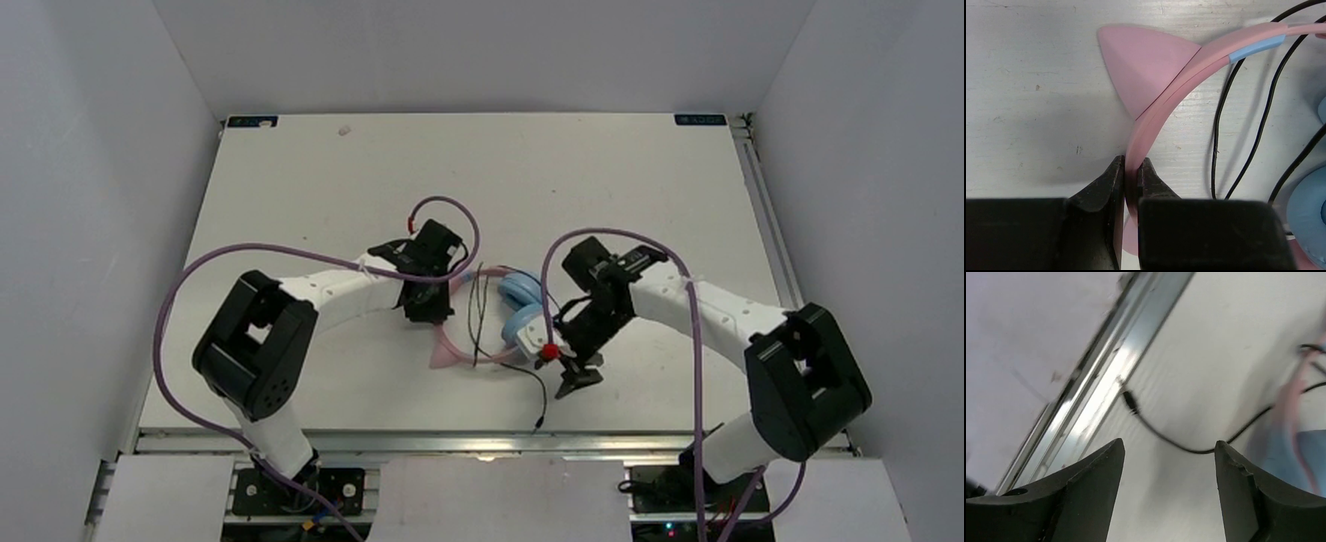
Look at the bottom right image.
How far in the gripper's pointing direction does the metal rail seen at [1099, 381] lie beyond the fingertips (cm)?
8.1 cm.
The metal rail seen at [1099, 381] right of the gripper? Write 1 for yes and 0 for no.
0
